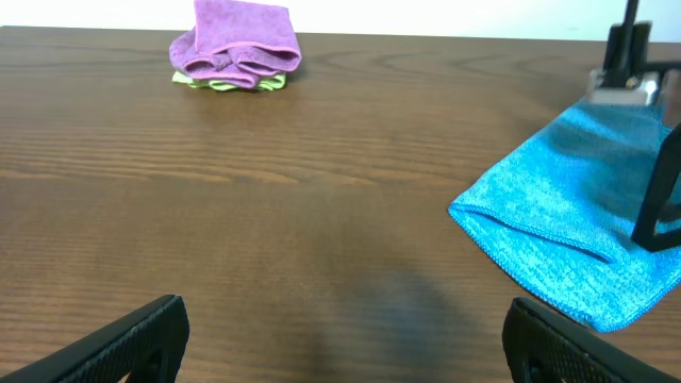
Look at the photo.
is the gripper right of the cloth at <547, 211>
no
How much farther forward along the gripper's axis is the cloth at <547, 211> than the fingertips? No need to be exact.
I'd say 188 mm.
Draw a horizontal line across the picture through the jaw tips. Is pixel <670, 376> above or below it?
Pixel <670, 376> appears below the jaw tips in the picture.
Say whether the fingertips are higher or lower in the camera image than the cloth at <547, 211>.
The fingertips are lower in the camera image.
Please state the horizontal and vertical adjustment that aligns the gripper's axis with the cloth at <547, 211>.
Move 176 mm right and 72 mm down.
